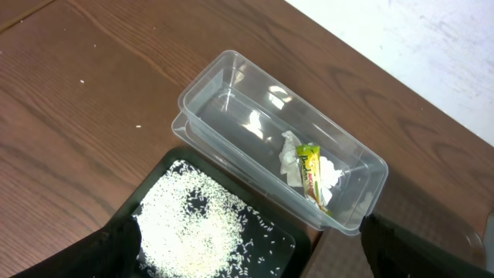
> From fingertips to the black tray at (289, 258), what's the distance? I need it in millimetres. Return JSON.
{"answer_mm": 359}
